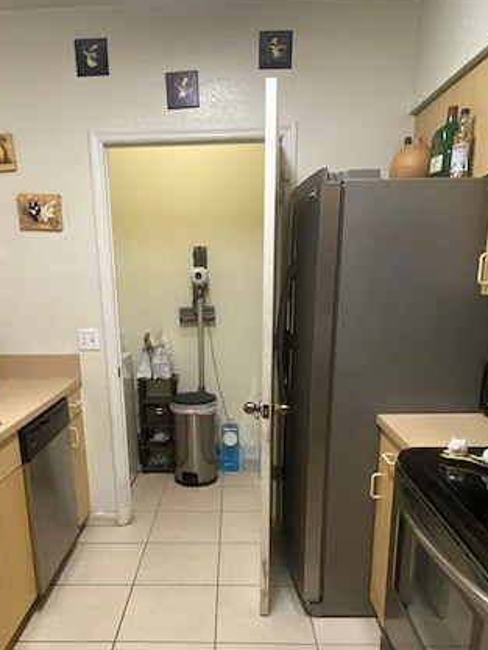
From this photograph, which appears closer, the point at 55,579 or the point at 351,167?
the point at 55,579

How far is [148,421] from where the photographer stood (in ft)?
12.1

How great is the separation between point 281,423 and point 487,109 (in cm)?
147

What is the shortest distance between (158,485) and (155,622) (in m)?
1.54

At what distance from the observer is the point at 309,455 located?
1962 millimetres

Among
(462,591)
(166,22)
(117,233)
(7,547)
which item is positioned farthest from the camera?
(117,233)

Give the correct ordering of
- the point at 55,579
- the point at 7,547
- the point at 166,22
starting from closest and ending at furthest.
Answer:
the point at 7,547
the point at 55,579
the point at 166,22

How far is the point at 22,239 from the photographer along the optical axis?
8.99 ft

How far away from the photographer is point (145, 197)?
390cm

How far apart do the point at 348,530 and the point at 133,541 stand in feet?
4.19

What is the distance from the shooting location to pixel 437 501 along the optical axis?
48.1 inches

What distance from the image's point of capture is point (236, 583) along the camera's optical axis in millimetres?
2257

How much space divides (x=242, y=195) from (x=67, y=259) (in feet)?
5.03

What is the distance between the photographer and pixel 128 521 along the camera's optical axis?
112 inches

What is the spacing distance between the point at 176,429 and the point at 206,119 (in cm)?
184

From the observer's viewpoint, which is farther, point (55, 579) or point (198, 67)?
point (198, 67)

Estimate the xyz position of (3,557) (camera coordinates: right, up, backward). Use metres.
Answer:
(-0.88, -0.85, -1.73)

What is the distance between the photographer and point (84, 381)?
9.11 feet

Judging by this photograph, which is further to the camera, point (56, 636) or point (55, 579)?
point (55, 579)

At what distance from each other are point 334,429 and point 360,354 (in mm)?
290

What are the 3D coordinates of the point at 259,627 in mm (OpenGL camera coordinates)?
(65, -1246, -1946)

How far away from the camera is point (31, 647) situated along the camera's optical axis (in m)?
1.79

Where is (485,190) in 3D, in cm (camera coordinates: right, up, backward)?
(78, 40, -189)
